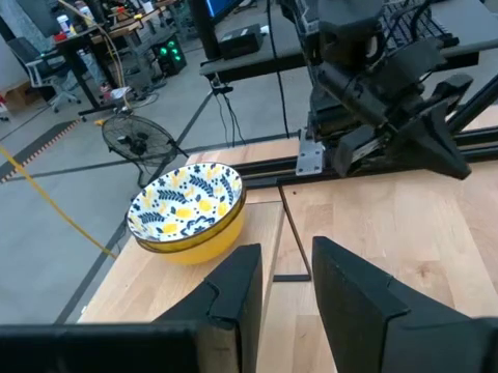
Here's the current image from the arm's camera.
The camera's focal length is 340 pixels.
A gripper closing on the blue-white-yellow floral mini bowl needs an opening of about 0.109 m.
From the viewpoint of this photo, the blue-white-yellow floral mini bowl is 0.372 m away.
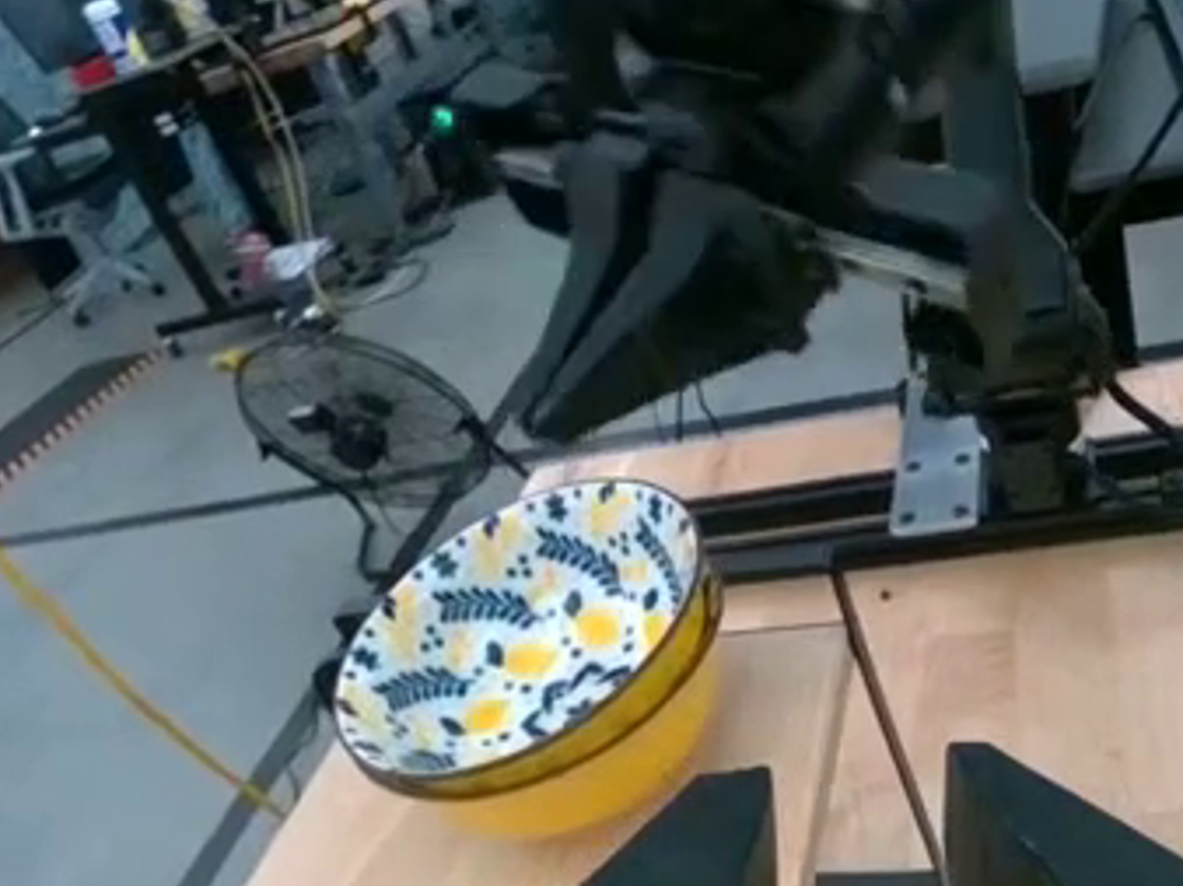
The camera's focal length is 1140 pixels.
From the viewpoint of this photo, the blue-white-yellow floral mini bowl is 0.366 m away.
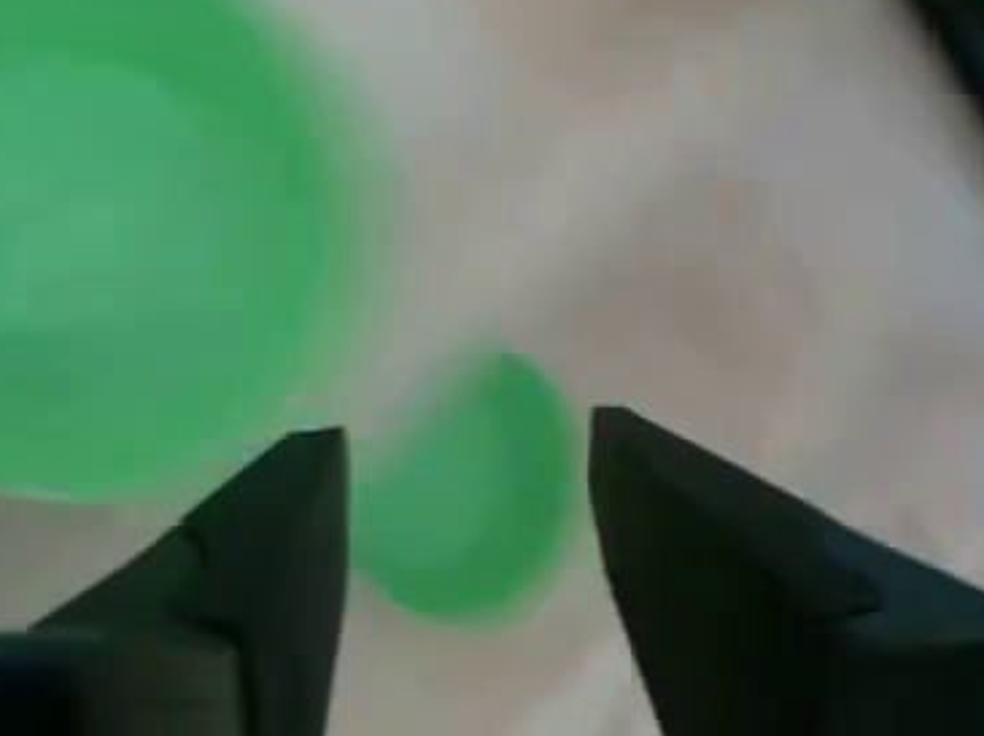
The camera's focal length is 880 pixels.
From the viewpoint of this photo, the green bowl at (465, 505) is 0.403 m away.
